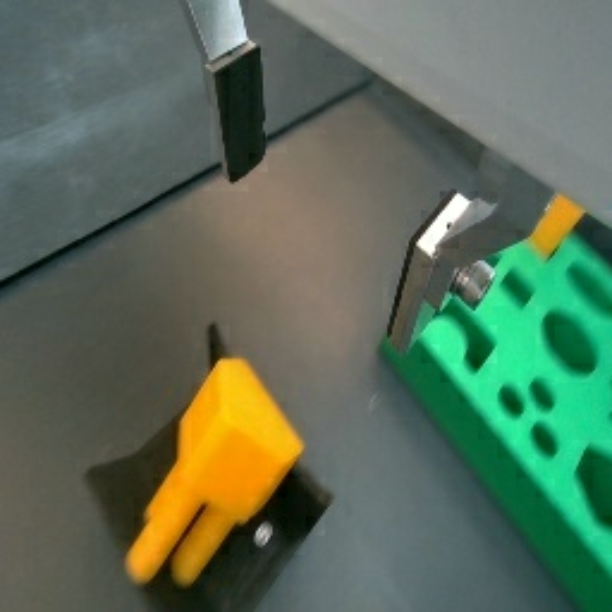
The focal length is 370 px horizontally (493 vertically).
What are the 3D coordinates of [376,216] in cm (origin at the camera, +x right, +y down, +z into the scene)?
(9.2, -8.0, 44.6)

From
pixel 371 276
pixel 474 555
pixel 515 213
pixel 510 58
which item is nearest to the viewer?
pixel 510 58

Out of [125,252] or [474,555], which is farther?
[125,252]

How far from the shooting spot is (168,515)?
21.2cm

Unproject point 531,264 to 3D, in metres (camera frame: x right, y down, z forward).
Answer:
(0.240, -0.032, 0.382)

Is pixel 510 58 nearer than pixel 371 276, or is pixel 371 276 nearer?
pixel 510 58

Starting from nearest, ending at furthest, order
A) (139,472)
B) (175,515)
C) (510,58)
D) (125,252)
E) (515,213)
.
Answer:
(510,58) → (515,213) → (175,515) → (139,472) → (125,252)

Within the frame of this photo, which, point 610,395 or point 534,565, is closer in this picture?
point 534,565

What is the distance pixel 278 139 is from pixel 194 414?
0.332 meters

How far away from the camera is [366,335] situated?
1.213 feet

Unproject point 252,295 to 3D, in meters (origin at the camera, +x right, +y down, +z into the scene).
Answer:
(-0.046, -0.008, 0.368)

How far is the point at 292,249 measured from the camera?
1.319 ft

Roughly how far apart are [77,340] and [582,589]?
16.89 inches

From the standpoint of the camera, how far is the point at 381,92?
0.566 metres

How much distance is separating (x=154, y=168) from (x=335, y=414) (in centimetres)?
26.4

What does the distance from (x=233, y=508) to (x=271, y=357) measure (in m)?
0.140

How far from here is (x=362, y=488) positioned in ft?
0.998

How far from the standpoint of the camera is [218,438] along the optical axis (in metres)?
0.196

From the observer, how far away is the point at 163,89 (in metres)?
0.390

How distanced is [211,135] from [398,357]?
0.274 m

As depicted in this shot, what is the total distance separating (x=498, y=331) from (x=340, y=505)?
18.4cm

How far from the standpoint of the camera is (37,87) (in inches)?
12.95

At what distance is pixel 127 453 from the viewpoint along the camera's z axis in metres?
0.285
